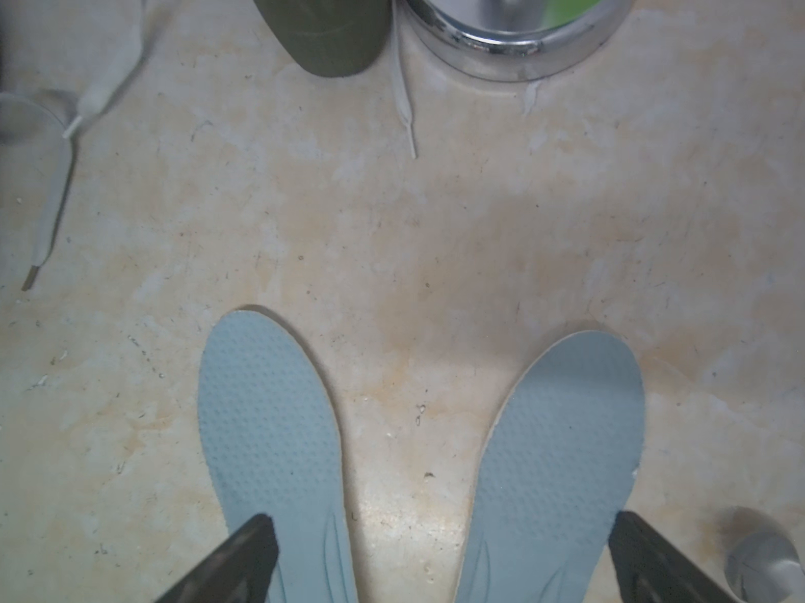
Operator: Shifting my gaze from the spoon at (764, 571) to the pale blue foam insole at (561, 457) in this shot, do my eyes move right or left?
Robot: Left.
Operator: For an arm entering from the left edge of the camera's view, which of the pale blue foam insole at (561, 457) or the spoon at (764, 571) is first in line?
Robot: The pale blue foam insole.
